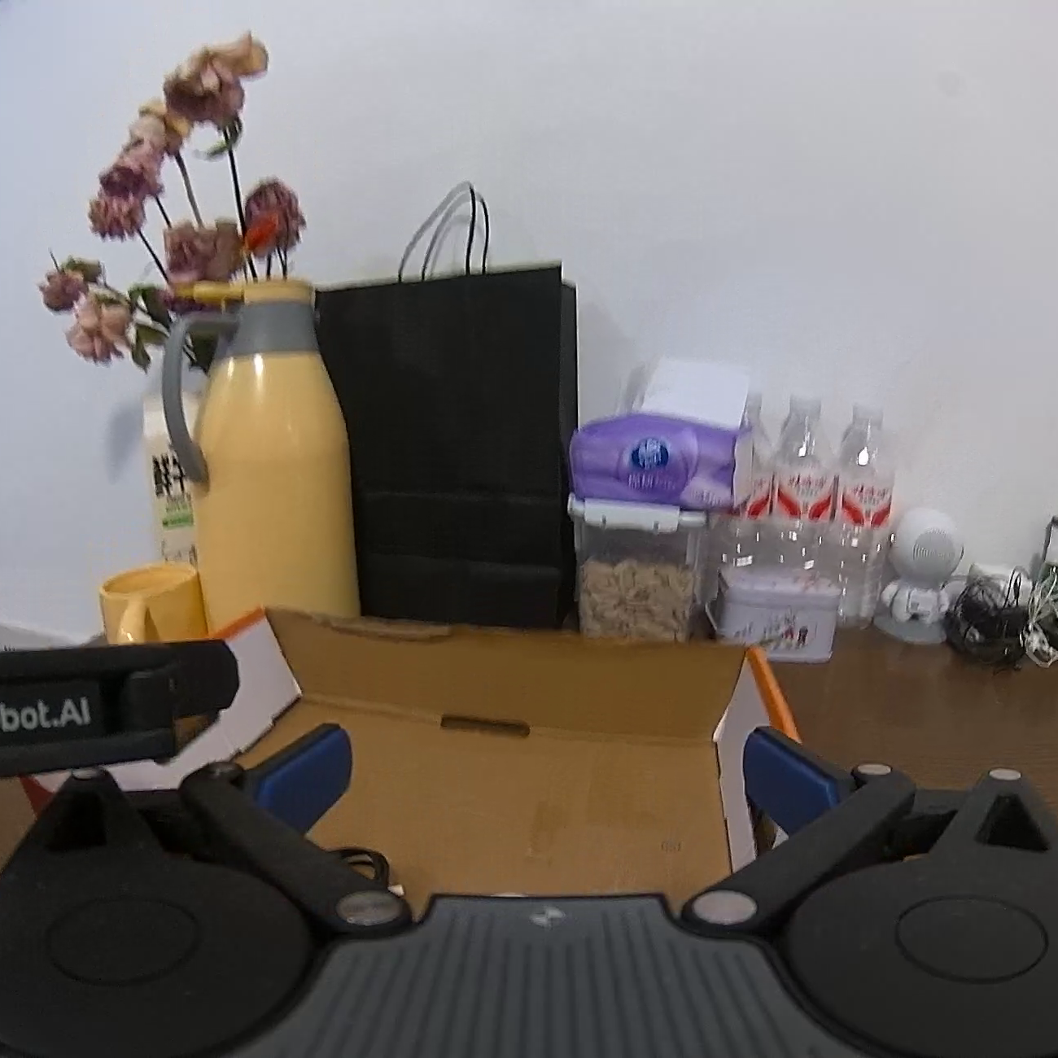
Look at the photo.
1. In this picture, how far from the camera is the purple tissue pack?
474 mm
2. Hey, how wide's the purple tissue pack?
72 mm
